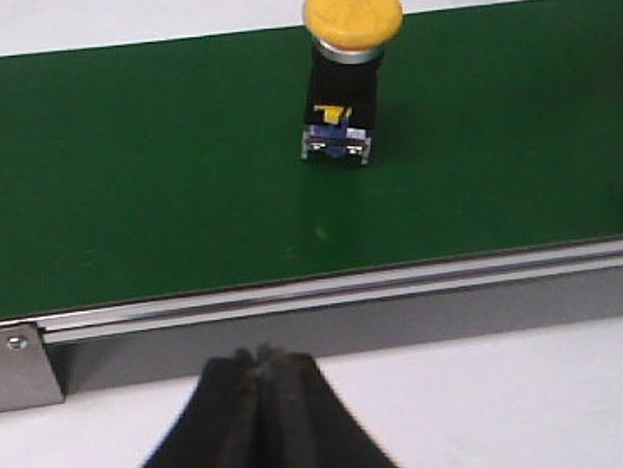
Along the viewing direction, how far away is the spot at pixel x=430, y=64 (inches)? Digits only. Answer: 15.9
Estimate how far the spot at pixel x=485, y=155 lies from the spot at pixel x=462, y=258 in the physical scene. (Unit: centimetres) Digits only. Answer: 5.7
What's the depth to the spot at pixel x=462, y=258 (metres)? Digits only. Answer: 0.340
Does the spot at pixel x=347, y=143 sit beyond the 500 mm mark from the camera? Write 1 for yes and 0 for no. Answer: 0
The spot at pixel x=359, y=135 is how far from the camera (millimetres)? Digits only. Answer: 345
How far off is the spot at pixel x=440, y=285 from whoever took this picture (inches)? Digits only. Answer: 13.7
